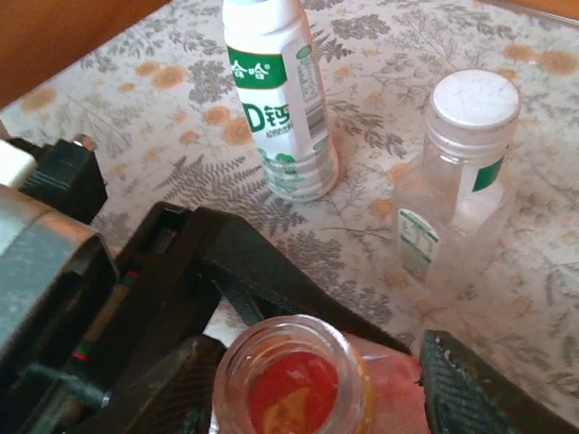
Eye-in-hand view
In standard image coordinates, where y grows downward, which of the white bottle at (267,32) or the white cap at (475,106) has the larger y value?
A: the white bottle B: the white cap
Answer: B
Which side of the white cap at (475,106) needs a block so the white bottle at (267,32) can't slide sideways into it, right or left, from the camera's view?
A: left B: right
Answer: A
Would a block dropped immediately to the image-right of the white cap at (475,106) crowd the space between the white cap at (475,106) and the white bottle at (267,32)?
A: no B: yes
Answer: A
